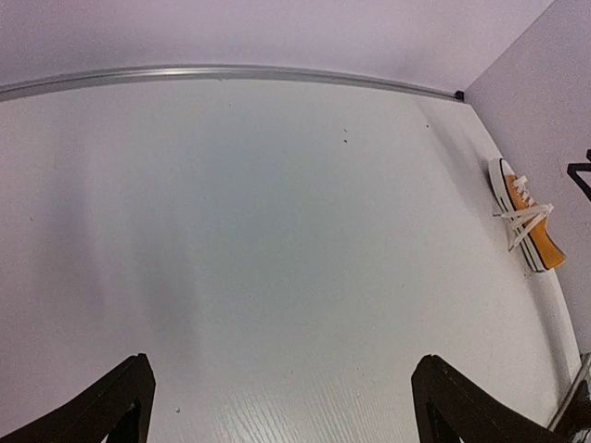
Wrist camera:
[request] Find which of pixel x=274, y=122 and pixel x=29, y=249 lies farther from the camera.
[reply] pixel x=274, y=122
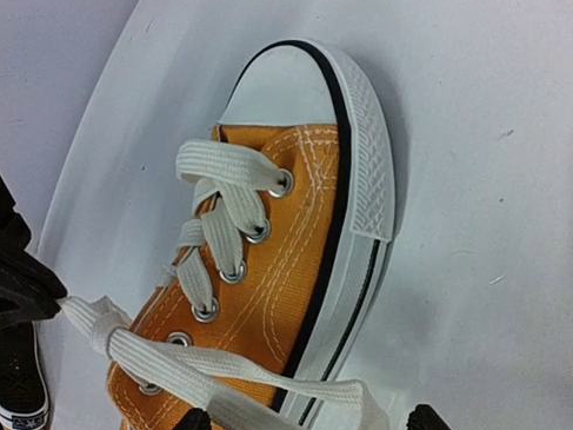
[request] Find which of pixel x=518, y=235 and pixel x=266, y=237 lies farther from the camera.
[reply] pixel x=266, y=237
